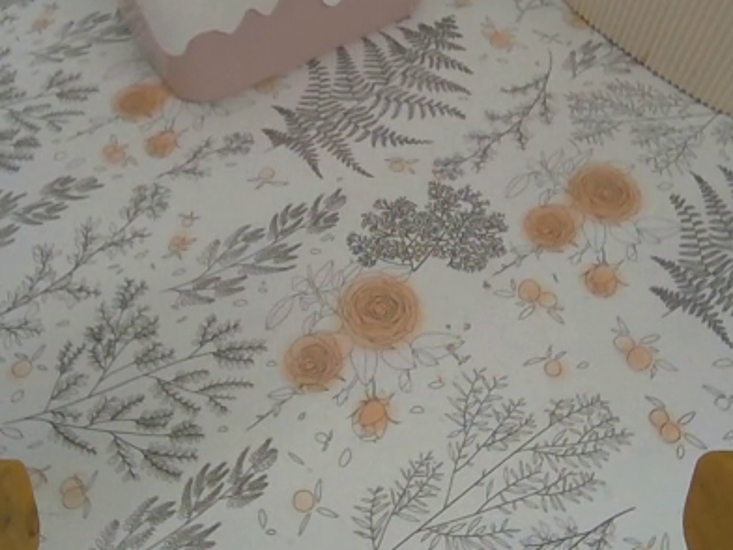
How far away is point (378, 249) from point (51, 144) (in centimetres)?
20.1

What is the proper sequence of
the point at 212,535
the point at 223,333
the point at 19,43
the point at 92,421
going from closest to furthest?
the point at 212,535 < the point at 92,421 < the point at 223,333 < the point at 19,43

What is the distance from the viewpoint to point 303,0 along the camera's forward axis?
1.296 ft

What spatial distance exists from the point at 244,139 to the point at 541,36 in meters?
0.208

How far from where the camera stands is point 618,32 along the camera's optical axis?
18.29 inches

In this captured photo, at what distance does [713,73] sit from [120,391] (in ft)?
1.222

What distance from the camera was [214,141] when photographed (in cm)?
42.3

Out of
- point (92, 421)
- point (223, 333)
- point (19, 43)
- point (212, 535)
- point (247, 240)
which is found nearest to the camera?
point (212, 535)

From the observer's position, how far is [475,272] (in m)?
0.386

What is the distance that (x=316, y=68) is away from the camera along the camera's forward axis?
45.4 cm

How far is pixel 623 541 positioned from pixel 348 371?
14.0 centimetres

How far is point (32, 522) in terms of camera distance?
0.097 m

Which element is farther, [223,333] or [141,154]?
[141,154]

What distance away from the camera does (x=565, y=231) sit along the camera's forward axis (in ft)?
1.316

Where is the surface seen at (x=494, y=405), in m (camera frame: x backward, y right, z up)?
(-0.352, 0.060, -0.060)

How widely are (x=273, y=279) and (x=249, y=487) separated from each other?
104 mm

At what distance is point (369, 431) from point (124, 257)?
156 mm

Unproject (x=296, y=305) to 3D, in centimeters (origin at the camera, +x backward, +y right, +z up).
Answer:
(-37.3, -3.5, -1.5)

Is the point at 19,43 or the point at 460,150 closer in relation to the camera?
the point at 460,150

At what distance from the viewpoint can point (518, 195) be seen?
411 mm

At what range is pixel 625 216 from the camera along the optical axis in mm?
407

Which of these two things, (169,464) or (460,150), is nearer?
(169,464)

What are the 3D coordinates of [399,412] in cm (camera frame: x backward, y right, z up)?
(-34.8, 1.5, -6.3)
